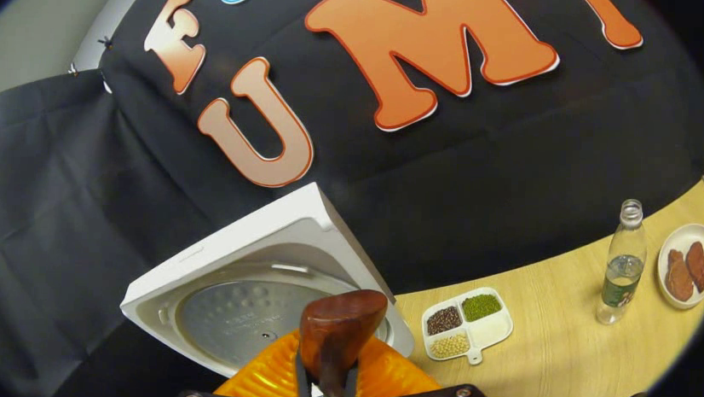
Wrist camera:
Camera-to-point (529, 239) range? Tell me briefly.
Roughly 458 millimeters from the viewpoint.
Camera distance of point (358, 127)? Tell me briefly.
That's 464 millimeters.
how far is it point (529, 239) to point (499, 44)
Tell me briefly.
Just about 402 millimeters.
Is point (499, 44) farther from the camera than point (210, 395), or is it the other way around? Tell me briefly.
It would be point (499, 44).
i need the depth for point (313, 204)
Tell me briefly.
That's 134 millimeters.
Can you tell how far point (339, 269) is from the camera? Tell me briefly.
148 millimeters, roughly.
